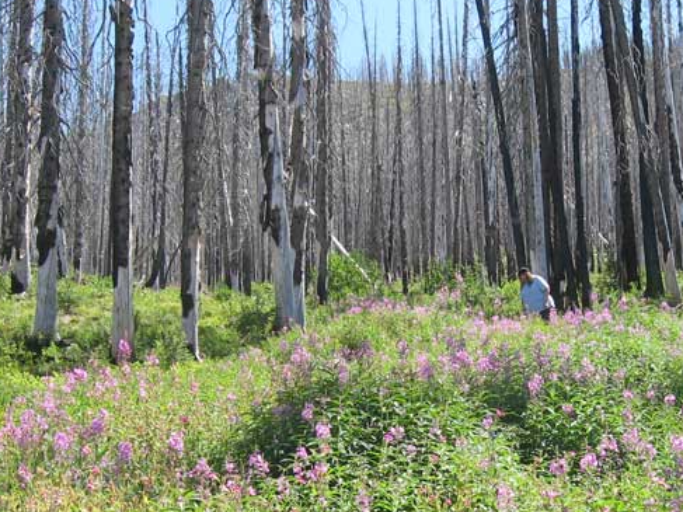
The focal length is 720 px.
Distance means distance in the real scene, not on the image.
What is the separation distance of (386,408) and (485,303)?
9.86m

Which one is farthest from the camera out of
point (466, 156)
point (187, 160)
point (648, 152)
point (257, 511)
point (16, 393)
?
point (466, 156)

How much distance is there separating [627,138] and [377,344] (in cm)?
881

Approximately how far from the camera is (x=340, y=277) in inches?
738

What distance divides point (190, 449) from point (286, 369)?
136 cm

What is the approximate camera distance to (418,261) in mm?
39173

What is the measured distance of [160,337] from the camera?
1227 cm

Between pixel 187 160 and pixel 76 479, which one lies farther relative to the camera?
pixel 187 160

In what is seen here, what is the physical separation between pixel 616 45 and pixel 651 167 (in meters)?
3.41

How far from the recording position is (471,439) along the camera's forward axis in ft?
15.0

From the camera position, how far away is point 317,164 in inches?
738

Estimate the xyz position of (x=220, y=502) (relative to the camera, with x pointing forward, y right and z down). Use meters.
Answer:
(3.90, -0.66, 1.34)

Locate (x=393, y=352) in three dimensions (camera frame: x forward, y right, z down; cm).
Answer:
(796, 58, 107)

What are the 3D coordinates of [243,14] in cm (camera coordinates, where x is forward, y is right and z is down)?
(1277, -175, -431)

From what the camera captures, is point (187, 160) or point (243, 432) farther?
point (187, 160)

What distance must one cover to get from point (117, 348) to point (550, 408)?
23.7 ft

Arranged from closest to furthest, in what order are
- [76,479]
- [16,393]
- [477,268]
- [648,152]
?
[76,479] < [16,393] < [648,152] < [477,268]

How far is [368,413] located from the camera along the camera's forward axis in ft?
17.2

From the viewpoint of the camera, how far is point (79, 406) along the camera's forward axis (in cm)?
644

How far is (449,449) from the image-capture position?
463 cm

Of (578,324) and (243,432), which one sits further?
(578,324)

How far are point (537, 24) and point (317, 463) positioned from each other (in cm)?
1301

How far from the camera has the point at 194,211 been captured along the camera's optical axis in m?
11.6
